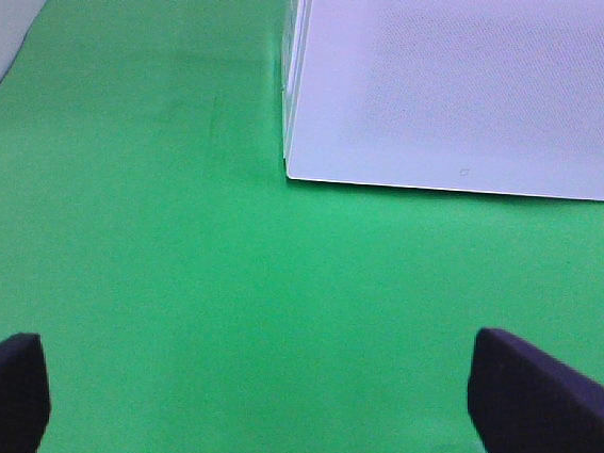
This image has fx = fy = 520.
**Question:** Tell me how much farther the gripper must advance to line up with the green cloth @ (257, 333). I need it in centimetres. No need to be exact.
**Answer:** I'd say 27 cm.

